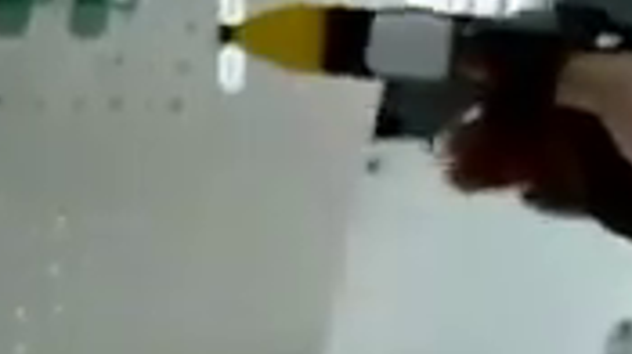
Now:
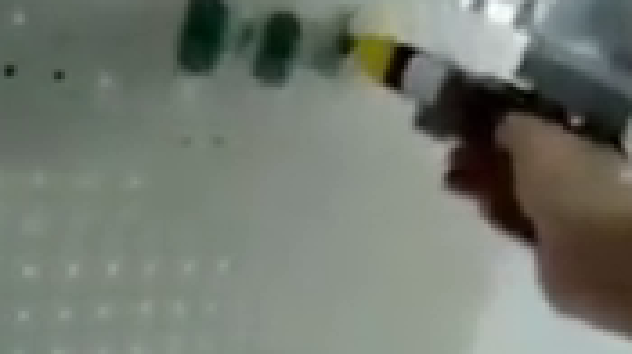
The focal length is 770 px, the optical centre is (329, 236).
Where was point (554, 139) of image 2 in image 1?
moved
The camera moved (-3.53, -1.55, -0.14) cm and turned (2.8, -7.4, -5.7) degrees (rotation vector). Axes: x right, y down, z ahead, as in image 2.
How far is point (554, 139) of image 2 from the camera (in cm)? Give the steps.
Match in image 1: it moved, so can't triangulate
Estimated depth ~ 33.9 cm
